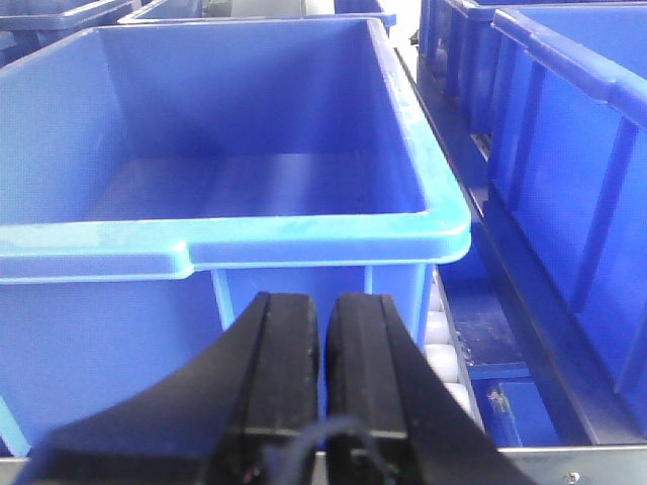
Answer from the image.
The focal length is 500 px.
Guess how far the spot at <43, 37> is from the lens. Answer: The spot at <43, 37> sits about 0.595 metres away.
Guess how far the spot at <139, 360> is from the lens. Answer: The spot at <139, 360> sits about 0.259 metres away.
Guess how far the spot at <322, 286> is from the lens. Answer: The spot at <322, 286> sits about 0.223 metres away.
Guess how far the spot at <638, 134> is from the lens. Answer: The spot at <638, 134> sits about 0.279 metres away.
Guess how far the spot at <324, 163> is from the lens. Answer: The spot at <324, 163> sits about 0.636 metres away.
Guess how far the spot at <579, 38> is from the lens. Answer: The spot at <579, 38> sits about 0.546 metres away.
